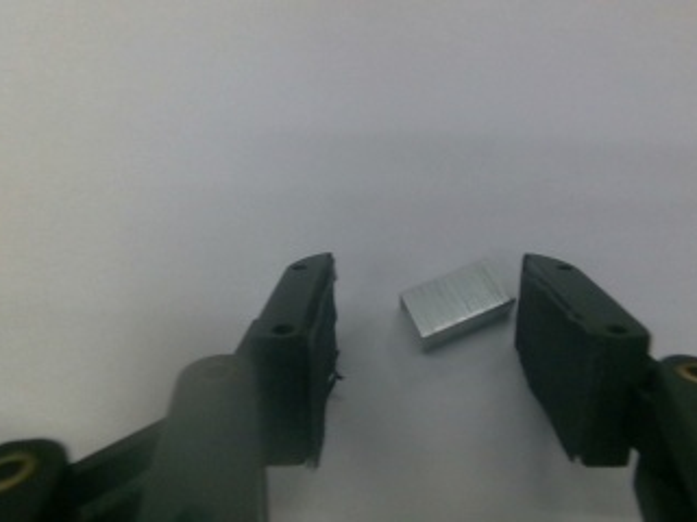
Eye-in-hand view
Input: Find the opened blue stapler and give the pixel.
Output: not in view
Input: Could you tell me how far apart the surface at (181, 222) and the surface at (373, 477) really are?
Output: 8.4 cm
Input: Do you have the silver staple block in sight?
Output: yes
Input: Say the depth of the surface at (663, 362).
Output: 6.3 cm
